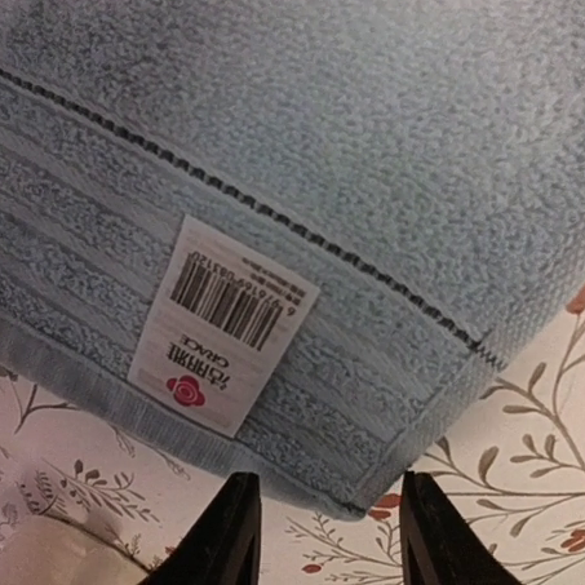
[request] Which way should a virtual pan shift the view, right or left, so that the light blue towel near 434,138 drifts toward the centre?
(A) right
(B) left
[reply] A
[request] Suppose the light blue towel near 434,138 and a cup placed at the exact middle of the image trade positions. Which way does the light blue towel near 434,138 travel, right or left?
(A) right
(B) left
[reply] B
